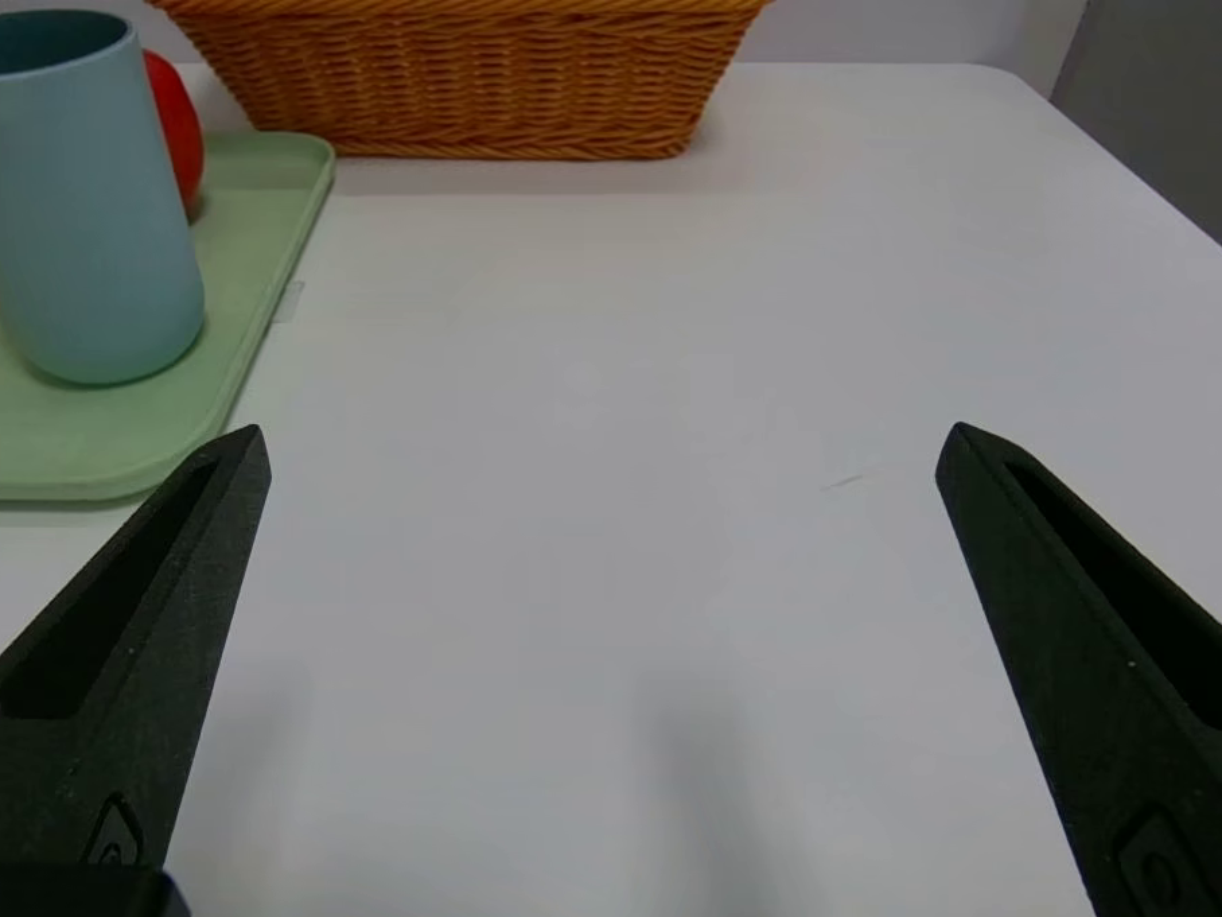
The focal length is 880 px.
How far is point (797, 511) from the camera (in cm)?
25.2
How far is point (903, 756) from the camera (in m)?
0.196
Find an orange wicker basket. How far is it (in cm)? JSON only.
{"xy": [438, 78], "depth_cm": 40.9}
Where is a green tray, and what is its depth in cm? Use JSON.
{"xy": [0, 435], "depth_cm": 27.8}
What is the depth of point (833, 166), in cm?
42.2
